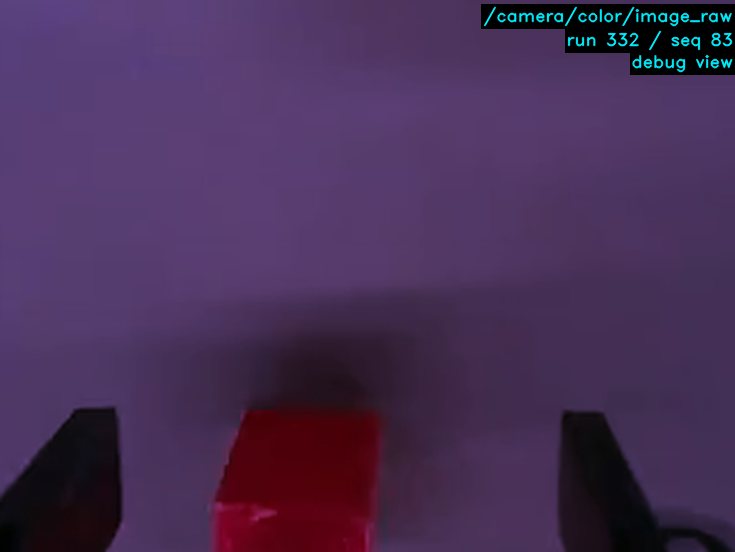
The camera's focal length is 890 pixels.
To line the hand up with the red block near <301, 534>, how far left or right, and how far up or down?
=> 0.3 inches to the left; 0.8 inches down.
